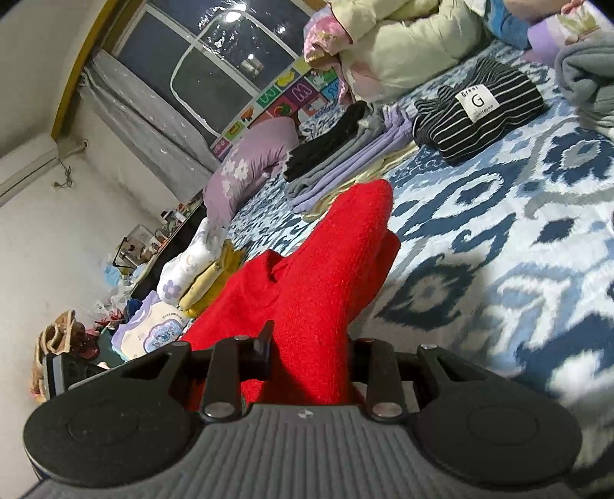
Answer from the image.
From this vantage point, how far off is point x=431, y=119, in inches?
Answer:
14.0 in.
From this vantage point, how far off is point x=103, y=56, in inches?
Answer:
54.7 in.
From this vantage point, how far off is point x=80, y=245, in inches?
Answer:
68.3 in.
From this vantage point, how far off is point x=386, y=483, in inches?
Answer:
1.4 in.
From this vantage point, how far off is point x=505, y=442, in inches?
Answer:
1.5 in.
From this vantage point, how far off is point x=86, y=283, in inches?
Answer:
65.4 in.
